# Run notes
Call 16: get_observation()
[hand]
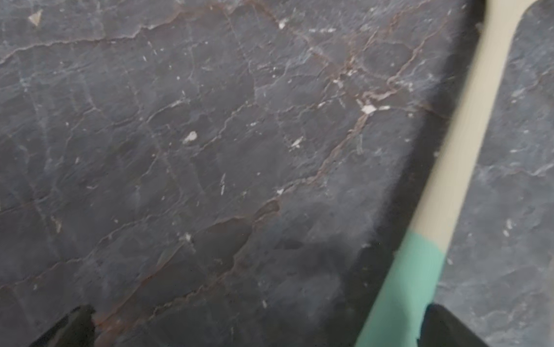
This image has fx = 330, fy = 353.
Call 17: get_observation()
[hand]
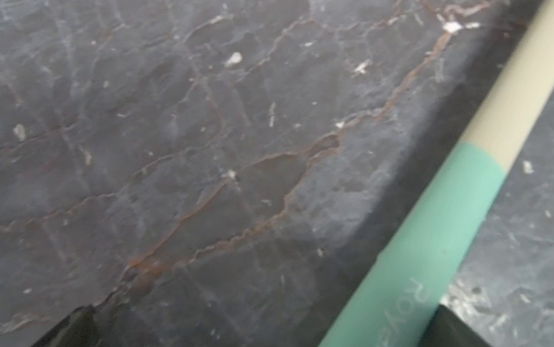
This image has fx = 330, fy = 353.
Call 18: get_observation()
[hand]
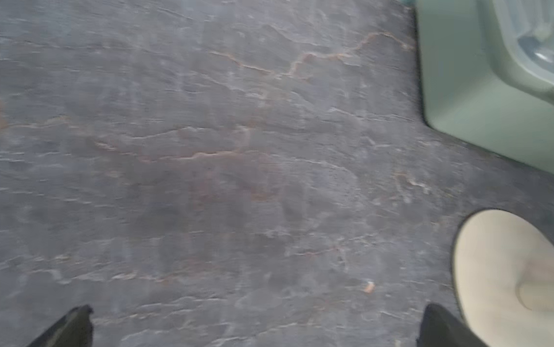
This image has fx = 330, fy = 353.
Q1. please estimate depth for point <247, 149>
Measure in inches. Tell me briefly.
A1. 10.4 in, roughly.

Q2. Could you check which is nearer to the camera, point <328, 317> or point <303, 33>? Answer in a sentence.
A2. Pretty sure it's point <328, 317>.

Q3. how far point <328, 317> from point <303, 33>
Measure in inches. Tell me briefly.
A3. Straight line: 9.7 in.

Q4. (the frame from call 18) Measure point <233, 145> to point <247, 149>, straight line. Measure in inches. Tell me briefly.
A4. Best guess: 0.5 in.

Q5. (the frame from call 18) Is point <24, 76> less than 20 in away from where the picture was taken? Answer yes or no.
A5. Yes

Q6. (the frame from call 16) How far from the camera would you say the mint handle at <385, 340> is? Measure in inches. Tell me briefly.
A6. 4.1 in.

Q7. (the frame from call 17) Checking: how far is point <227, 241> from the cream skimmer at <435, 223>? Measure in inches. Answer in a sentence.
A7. I get 2.3 in.

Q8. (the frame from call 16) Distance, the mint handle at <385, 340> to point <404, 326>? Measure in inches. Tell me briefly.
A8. Roughly 0.3 in in a straight line.

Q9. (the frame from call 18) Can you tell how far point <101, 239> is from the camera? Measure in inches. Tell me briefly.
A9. Depth: 8.1 in.

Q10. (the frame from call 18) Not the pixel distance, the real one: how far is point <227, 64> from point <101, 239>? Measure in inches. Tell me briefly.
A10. approx 6.6 in

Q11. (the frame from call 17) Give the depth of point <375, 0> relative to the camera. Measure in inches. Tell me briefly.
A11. Close to 4.1 in.

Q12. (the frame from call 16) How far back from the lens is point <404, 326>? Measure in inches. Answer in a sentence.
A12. It's roughly 4.2 in from the lens.

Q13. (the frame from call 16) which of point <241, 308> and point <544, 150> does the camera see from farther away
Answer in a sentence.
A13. That's point <544, 150>.

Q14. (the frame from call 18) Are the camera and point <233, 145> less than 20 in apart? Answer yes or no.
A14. Yes

